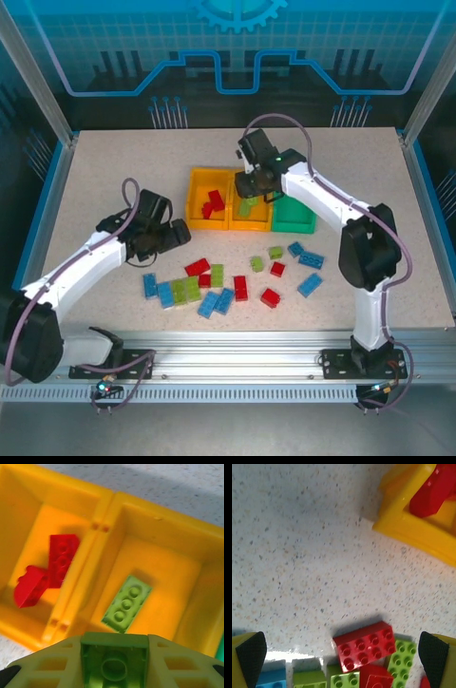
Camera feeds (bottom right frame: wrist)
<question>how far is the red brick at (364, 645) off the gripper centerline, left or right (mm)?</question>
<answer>Roughly 23 mm right for the red brick at (364, 645).</answer>
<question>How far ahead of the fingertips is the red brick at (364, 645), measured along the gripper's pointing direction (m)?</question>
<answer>0.067 m more.</answer>
